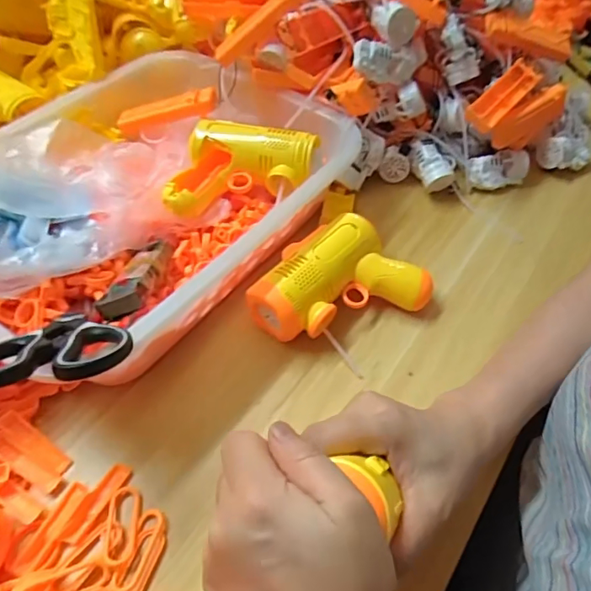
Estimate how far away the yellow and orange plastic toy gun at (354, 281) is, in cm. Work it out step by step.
Endpoints: (253, 319), (379, 236)
True size ≈ 13.7 cm
Size in the image = √((379 - 253)² + (319 - 236)²) = 151 px
Focal length ≈ 490 px
Depth = focal length × true size / size in the image = 490 × 13.7 / 151 = 44.5 cm
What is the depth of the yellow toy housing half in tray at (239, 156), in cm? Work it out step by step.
Endpoints: (174, 175), (309, 175)
True size ≈ 13.0 cm
Size in the image = 309 - 174 = 135 px
Depth = focal length × true size / size in the image = 490 × 13.0 / 135 = 47.2 cm
